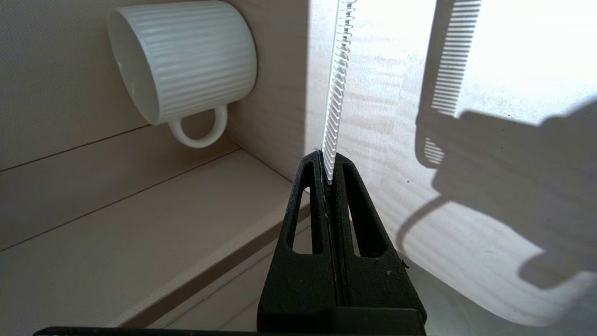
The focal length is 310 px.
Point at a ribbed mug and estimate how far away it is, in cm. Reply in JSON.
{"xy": [187, 60], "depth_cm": 23.3}
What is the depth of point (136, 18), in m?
0.22
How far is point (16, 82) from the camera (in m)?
0.24
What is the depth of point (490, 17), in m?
0.14
